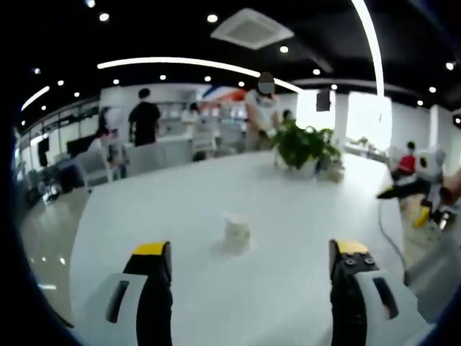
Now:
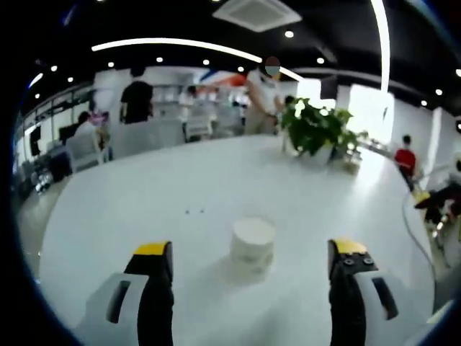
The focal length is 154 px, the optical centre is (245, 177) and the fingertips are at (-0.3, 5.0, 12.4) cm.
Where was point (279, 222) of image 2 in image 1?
[268, 229]
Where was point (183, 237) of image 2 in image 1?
[184, 243]
